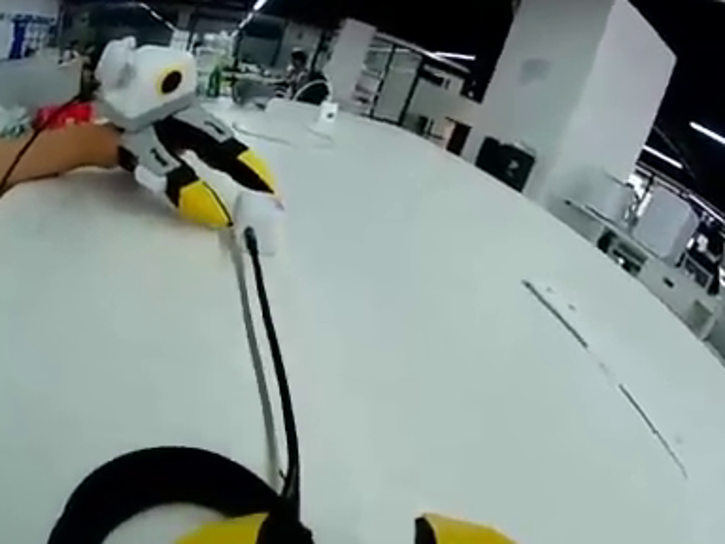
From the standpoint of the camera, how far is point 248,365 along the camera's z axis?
7.50 inches

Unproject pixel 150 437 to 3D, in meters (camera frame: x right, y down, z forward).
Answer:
(-0.086, 0.064, 0.134)

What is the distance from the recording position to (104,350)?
16.5 centimetres

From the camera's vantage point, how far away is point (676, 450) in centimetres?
24.5

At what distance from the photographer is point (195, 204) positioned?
0.295m

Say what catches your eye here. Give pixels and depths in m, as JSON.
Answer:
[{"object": "coil", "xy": [125, 539], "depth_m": 0.094}]

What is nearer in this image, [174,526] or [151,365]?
[174,526]

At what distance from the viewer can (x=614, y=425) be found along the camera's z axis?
0.816ft

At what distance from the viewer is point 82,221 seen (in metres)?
0.268

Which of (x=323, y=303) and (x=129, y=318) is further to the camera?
(x=323, y=303)

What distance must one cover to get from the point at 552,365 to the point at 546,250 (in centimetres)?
40.1

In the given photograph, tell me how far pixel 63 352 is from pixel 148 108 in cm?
21.6

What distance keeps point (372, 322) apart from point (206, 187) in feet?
0.561

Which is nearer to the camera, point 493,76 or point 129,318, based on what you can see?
point 129,318

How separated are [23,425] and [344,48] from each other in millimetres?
7434

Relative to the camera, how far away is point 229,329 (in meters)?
0.211

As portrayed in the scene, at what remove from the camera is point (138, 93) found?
26.3 cm

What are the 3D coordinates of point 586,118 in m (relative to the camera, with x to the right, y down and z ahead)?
(1.663, -1.237, 2.519)
